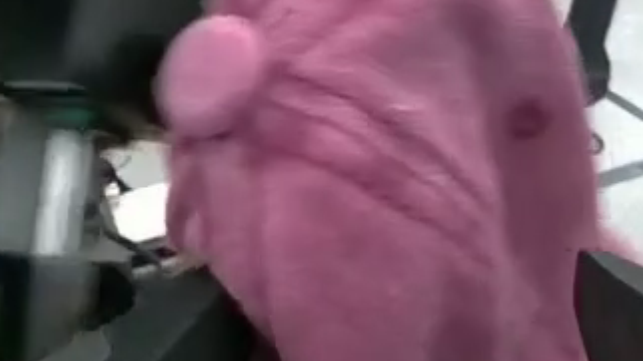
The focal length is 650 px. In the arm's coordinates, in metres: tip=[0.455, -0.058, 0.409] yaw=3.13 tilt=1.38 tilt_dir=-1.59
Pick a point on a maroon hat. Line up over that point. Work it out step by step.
Maroon hat: pixel (396, 204)
Going straight down, the gripper lands at: (420, 282)
Offset right in the image ~ -0.006 m
Offset up in the image ~ -0.008 m (measured in the arm's xy plane; from this camera angle, the point appears above the landing spot)
Image right, in the arm's axes = (cos(yaw), sin(yaw)) = (cos(3.13), sin(3.13)) = (-1.000, 0.012)
Image up, in the arm's axes = (-sin(yaw), cos(yaw)) = (-0.012, -1.000)
Move = offset right * image right + offset up * image up = -0.006 * (-1.000, 0.012) + (-0.008) * (-0.012, -1.000) = (0.006, 0.008) m
Target = tip + move = (0.455, -0.058) + (0.006, 0.008) = (0.461, -0.050) m
Distance to move = sqrt(0.006**2 + 0.008**2) = 0.010 m
Lined up before moving (within 0.02 m)? 0.010 < 0.02, so yes
